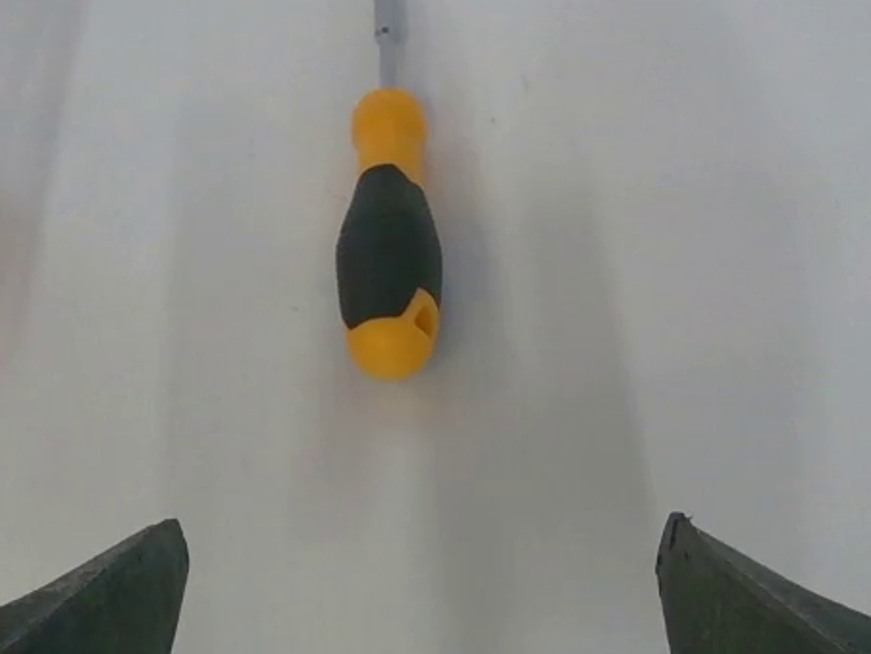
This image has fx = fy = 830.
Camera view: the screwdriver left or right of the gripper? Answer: left
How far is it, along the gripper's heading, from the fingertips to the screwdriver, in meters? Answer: 0.107
